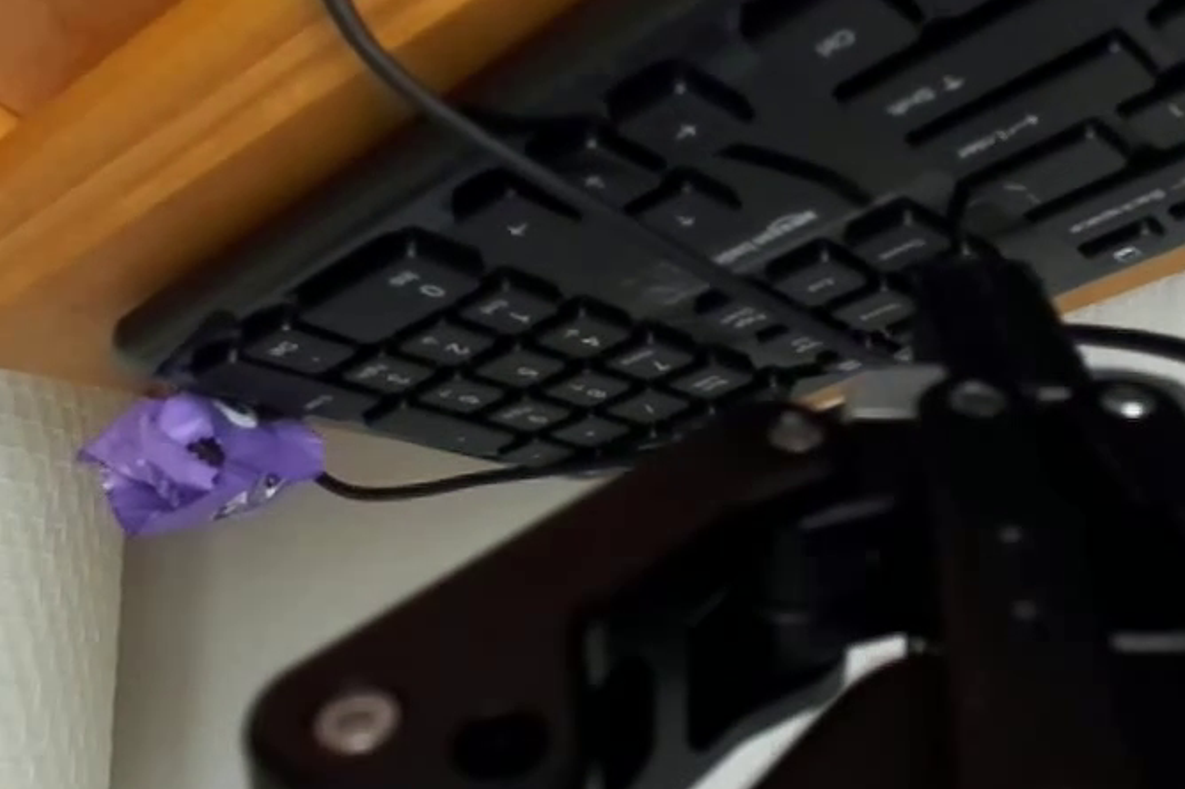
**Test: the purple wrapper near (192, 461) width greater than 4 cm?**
No

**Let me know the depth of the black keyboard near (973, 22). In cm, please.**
18.4 cm

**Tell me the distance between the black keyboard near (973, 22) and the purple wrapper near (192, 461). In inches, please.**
7.4 in

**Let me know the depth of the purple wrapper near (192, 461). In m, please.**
0.270 m

